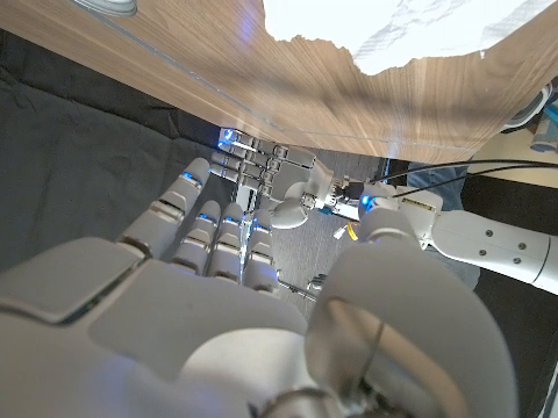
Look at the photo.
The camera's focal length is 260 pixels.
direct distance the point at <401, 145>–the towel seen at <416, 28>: 434mm
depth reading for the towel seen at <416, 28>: 204mm
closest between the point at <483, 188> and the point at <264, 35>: The point at <264, 35>
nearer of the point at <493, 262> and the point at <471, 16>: The point at <471, 16>
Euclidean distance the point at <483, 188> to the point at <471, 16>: 1680mm
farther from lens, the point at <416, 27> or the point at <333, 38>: The point at <333, 38>
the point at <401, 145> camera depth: 602mm
